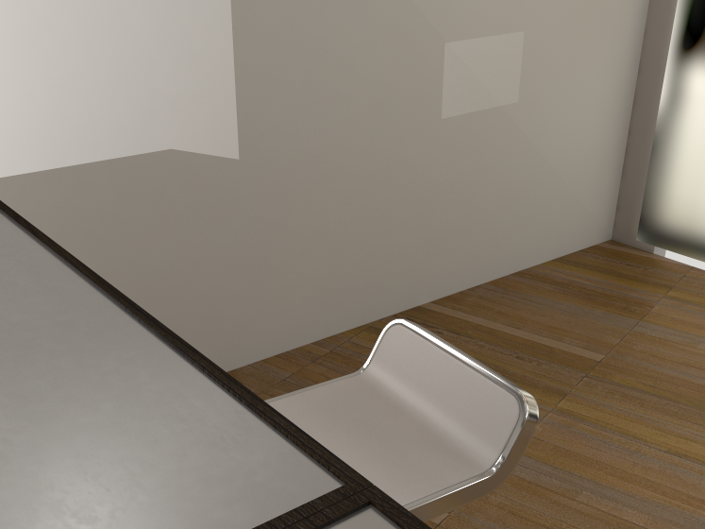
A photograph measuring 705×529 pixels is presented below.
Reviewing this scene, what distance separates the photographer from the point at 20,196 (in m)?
2.44

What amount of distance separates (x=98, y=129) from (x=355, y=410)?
1431 millimetres

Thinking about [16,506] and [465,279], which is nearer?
[16,506]

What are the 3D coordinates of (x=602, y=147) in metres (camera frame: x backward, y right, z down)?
(-4.24, 1.24, -0.57)

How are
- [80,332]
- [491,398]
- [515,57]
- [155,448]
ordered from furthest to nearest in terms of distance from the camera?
[515,57]
[491,398]
[80,332]
[155,448]

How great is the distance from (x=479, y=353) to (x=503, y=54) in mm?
1259

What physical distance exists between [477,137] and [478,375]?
7.56 feet

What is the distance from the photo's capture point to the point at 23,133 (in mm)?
2389

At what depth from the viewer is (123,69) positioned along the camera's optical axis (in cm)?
253

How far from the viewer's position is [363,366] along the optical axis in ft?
5.49

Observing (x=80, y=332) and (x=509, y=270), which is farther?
(x=509, y=270)

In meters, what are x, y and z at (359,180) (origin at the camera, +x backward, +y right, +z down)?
(-3.27, 0.02, -0.32)

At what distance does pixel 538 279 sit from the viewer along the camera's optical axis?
4033 millimetres

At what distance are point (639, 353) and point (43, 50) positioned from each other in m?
2.44

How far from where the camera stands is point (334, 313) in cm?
341

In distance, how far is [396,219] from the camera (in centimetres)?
347

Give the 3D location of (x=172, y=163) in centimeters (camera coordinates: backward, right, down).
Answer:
(-273, -59, -33)

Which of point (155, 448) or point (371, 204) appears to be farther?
point (371, 204)

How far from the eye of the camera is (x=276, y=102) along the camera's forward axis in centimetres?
292

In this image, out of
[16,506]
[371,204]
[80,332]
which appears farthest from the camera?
[371,204]

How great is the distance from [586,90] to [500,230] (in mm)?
777

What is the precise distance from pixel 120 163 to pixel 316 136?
770mm

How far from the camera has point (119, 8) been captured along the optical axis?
2.46 m
